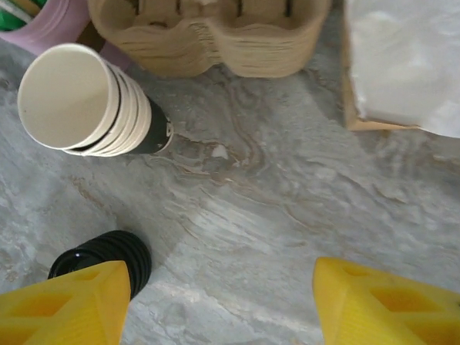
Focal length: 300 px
Q1. If a scanner moves across this frame right to left, which of the brown pulp cup carrier or the top cup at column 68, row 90 gets scanned earlier?
(A) the brown pulp cup carrier (B) the top cup
A1. (A)

Q2. Which direction of camera yaw, left or right, would bring the top cup closer to the middle of the image?
(A) left (B) right
A2. (A)

